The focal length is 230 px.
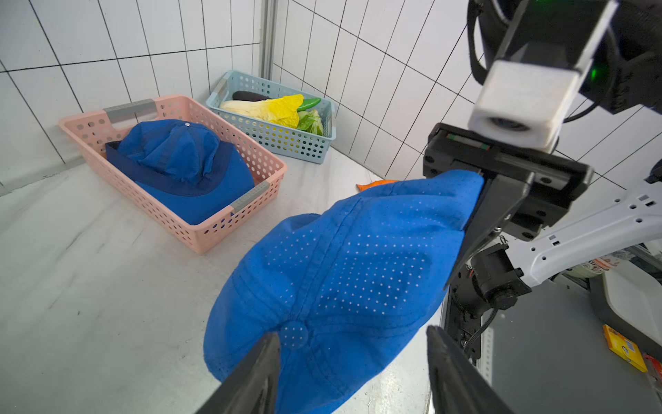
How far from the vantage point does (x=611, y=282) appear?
65.3 centimetres

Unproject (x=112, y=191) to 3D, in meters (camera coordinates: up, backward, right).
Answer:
(0.026, -0.394, -0.392)

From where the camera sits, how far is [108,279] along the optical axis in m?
0.317

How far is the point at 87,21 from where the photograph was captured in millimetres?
364

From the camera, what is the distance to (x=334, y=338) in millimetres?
110

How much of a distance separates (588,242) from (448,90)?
388 mm

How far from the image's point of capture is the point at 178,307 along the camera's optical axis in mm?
324

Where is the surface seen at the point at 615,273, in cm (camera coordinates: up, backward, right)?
(-18.1, -68.6, 80.9)

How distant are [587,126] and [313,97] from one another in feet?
2.105

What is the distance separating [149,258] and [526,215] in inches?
18.21

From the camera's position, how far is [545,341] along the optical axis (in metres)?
0.507

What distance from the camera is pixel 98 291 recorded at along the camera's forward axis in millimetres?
306

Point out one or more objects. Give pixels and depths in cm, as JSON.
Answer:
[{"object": "pink basket", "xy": [201, 229], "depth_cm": 32.7}]

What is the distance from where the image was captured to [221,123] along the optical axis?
0.468m

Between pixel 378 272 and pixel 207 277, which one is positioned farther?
pixel 207 277

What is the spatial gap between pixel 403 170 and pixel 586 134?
395mm

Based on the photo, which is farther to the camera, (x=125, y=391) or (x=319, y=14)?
(x=319, y=14)

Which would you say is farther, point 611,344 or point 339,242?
point 611,344
